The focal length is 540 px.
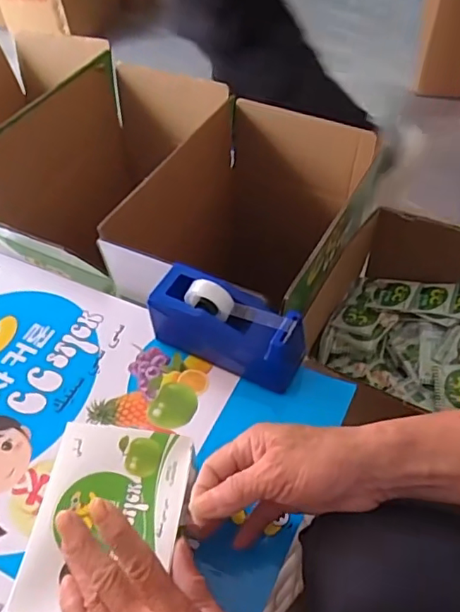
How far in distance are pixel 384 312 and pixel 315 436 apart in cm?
48.8

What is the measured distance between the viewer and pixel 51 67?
38.98 inches

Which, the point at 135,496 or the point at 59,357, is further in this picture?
the point at 59,357

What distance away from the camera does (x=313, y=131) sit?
0.76 m

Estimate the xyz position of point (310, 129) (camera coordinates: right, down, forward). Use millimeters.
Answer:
(111, -243, 756)

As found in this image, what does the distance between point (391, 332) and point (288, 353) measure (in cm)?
36.3

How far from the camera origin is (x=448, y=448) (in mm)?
347

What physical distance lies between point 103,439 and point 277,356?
0.574ft

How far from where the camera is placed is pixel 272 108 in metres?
0.76

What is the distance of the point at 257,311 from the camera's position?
1.692 feet

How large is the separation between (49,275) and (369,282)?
1.633 feet

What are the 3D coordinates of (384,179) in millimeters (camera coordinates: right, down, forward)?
(355, -285, 1242)

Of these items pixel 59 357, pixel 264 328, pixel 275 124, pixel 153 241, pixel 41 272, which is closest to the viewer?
pixel 264 328

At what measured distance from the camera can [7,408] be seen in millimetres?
528

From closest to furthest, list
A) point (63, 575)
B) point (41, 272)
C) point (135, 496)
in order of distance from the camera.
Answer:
1. point (63, 575)
2. point (135, 496)
3. point (41, 272)

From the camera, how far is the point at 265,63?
1.09 meters

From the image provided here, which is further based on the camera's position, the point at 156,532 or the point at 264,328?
the point at 264,328

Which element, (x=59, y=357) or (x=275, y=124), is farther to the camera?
(x=275, y=124)

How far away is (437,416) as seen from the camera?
1.196 feet

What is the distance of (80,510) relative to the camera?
38.7 cm

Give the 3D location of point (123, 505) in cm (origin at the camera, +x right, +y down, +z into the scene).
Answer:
(-7.9, 14.9, 39.1)

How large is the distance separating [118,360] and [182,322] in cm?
8.8

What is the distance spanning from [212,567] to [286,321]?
0.24m
